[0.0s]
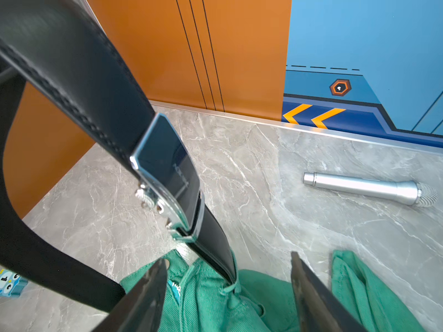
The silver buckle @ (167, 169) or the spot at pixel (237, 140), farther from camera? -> The spot at pixel (237, 140) is further away.
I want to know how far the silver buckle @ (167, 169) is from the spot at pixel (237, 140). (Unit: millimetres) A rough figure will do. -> About 465mm, straight-line.
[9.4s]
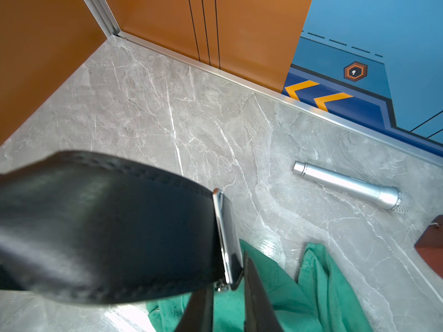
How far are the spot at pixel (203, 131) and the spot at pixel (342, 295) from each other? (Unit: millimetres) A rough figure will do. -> Estimated: 426mm.
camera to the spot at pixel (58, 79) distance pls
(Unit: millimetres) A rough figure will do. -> Its depth is about 569mm.
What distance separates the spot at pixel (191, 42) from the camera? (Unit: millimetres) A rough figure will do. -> I'd say 546mm.
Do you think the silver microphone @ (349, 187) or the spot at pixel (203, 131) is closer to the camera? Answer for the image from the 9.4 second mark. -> The silver microphone @ (349, 187), by the look of it.
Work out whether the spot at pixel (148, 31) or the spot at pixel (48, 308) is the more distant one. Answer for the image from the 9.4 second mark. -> The spot at pixel (148, 31).
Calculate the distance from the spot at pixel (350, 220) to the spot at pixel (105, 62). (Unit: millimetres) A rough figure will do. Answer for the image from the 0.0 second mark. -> The distance is about 458mm.
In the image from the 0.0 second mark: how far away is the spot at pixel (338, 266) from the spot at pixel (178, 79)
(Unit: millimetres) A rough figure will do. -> 649mm or so.
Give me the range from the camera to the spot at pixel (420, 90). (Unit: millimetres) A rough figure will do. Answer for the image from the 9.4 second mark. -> Roughly 354mm.
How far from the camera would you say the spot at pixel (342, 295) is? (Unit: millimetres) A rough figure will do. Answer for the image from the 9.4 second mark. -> It's roughly 327mm from the lens.
